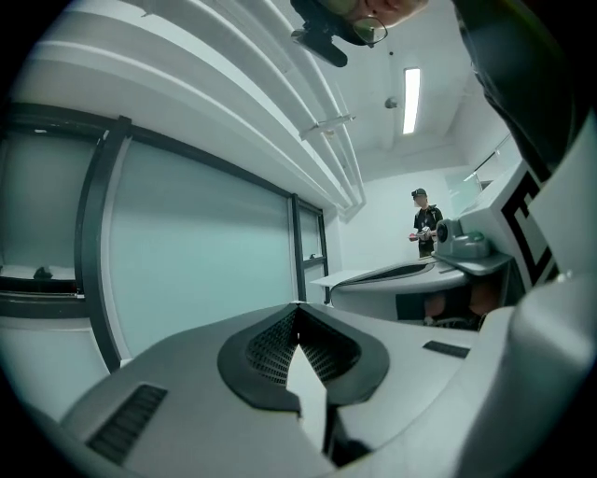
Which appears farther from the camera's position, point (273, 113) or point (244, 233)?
point (244, 233)

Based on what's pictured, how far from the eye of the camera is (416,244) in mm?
2329

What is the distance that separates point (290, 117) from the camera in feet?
2.574

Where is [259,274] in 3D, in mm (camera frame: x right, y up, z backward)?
(-339, -313, -1187)

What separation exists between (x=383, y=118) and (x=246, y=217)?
2914 millimetres

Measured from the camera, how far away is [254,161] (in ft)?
3.167

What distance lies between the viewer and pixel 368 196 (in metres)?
2.889

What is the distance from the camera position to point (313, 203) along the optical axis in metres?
2.060

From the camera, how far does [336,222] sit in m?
2.297

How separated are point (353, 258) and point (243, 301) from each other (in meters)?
2.542

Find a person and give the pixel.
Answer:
(426,222)

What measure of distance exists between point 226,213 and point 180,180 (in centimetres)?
38.1

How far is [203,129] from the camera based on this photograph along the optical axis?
0.578 metres

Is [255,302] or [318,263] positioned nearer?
[255,302]

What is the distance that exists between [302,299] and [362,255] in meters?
1.873

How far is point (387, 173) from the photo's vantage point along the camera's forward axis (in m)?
2.691

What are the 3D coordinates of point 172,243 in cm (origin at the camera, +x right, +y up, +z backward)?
(-70.4, -2.8, -63.0)

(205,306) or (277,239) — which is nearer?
(205,306)
